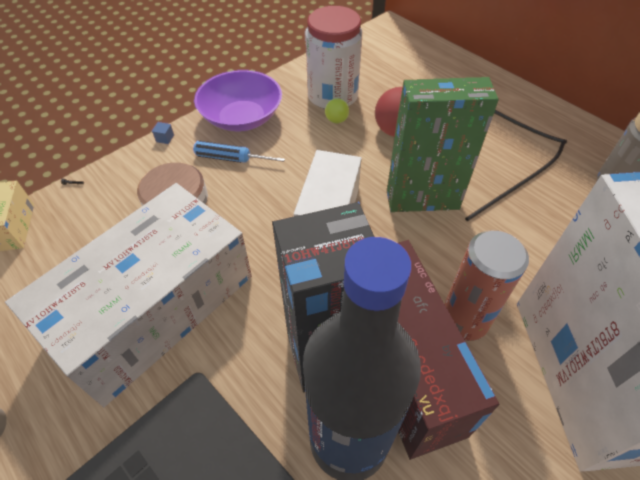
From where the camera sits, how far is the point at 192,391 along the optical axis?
0.47m

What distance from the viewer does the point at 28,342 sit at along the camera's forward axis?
520mm

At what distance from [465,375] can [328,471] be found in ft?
0.50

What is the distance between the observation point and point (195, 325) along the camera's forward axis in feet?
1.73

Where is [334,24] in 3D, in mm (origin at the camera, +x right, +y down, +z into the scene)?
(20, -299, 662)

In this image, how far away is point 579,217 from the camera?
16.17 inches

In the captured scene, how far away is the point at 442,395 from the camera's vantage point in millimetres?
381

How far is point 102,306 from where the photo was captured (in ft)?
1.47

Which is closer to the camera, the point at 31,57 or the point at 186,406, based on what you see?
the point at 186,406

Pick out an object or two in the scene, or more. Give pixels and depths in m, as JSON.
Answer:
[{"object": "box", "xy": [134, 292], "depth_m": 0.456}, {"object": "block", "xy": [163, 133], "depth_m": 0.692}]

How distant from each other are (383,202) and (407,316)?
245 mm

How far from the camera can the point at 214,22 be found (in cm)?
205.4

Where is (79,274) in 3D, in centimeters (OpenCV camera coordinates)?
(-23.6, 3.4, 46.9)

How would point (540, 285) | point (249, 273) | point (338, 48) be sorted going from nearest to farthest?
1. point (540, 285)
2. point (249, 273)
3. point (338, 48)

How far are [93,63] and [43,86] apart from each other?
0.679 feet

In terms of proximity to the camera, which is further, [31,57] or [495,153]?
[31,57]

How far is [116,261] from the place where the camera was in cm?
47.8

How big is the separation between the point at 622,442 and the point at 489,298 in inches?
5.83
